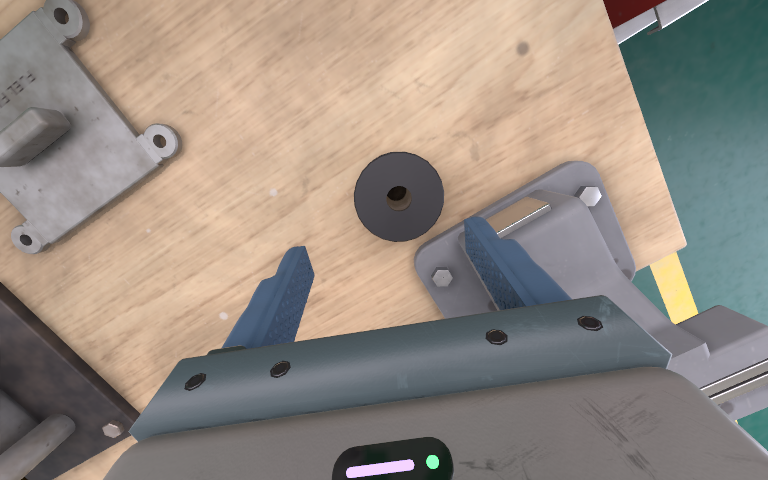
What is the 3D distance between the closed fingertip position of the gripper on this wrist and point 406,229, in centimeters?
5.6

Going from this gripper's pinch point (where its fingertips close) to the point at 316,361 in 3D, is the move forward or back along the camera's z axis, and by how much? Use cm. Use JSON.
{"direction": "back", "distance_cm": 9.3}

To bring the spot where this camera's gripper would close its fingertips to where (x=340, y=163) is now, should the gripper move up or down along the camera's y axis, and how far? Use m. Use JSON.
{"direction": "up", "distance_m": 0.069}

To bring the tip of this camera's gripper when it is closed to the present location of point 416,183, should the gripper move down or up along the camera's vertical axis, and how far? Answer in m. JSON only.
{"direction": "up", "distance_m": 0.043}

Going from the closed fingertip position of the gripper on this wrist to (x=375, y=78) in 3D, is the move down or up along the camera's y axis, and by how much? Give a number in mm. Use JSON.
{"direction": "up", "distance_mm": 130}

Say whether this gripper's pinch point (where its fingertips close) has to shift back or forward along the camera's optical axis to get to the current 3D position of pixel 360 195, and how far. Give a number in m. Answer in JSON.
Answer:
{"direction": "forward", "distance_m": 0.046}

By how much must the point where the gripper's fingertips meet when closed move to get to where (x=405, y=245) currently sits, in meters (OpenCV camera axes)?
(0.018, 0.001, 0.109)

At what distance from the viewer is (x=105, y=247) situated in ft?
0.891

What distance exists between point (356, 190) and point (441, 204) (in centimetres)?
6.1

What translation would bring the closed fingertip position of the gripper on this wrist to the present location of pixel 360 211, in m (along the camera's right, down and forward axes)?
(-0.018, -0.025, 0.049)

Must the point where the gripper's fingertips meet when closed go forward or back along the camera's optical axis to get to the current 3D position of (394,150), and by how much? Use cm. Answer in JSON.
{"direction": "forward", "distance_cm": 8.6}

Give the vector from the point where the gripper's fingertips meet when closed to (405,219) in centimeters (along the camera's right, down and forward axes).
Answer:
(1.4, -1.9, 5.1)

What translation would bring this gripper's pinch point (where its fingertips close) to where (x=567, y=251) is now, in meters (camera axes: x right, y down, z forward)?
(0.120, 0.003, 0.035)

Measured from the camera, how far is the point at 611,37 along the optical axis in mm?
227

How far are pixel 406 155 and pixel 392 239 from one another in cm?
6.0

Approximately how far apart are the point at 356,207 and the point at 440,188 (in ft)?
0.198

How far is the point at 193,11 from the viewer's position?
22.1cm

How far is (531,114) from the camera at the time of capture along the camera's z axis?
0.794 ft

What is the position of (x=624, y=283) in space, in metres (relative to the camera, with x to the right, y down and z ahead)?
(0.156, 0.028, 0.194)

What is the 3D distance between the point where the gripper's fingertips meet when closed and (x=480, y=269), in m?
0.051
